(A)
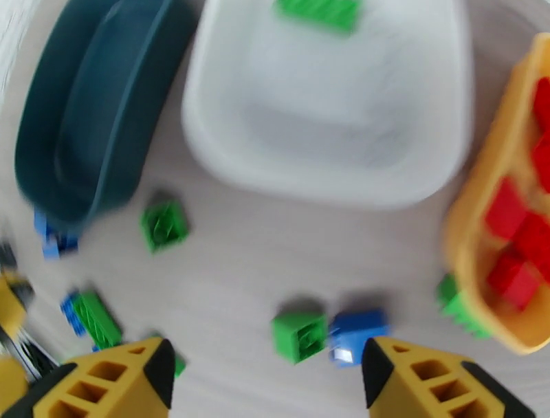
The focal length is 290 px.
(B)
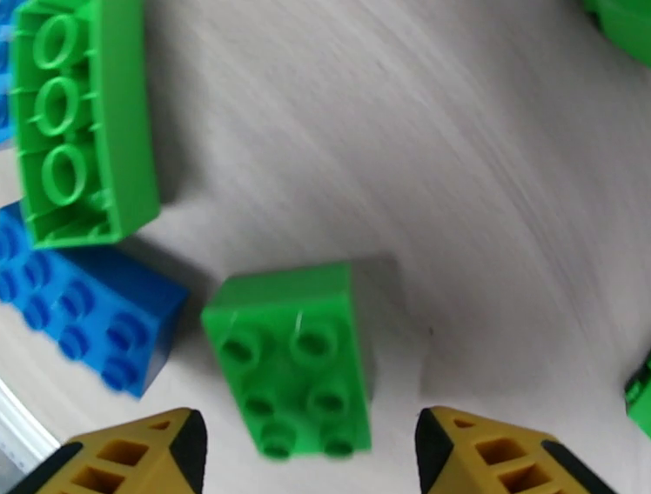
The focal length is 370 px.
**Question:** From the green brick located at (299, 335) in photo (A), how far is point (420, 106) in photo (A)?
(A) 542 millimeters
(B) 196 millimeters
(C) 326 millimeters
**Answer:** B

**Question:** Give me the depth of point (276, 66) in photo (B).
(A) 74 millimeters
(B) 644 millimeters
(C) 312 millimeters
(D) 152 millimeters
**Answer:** A

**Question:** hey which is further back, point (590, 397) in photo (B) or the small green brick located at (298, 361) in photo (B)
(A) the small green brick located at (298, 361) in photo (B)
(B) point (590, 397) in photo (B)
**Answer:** B

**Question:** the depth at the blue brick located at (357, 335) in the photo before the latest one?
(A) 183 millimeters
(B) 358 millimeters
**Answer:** A

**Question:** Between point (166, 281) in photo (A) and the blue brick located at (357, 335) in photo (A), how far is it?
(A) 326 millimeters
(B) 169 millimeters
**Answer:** B

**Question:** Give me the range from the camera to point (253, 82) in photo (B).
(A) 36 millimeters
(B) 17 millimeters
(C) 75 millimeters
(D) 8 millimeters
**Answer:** C

